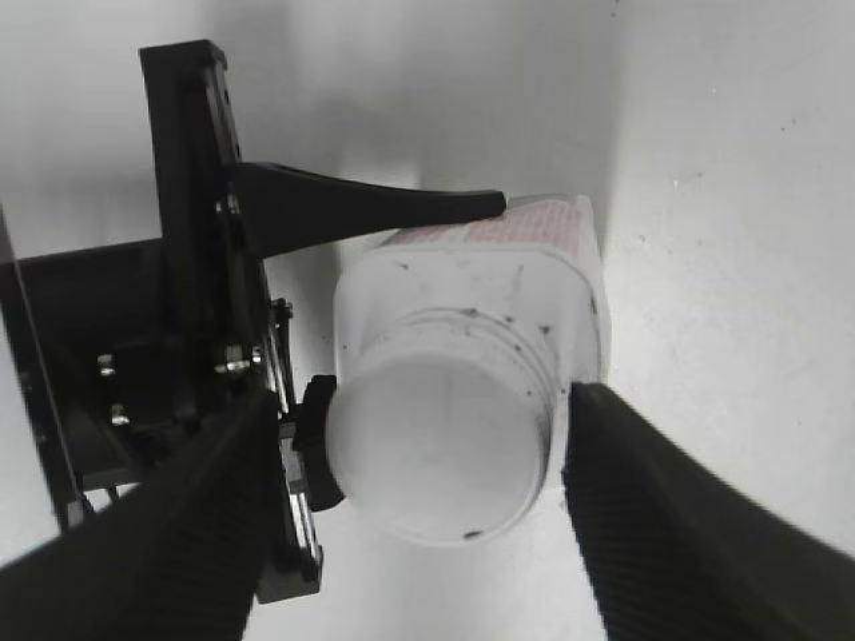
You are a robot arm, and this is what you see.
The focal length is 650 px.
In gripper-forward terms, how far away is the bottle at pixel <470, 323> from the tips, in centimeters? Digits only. 1.1
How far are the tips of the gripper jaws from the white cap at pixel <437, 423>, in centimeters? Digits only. 0.7
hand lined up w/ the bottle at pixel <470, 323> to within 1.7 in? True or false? True.
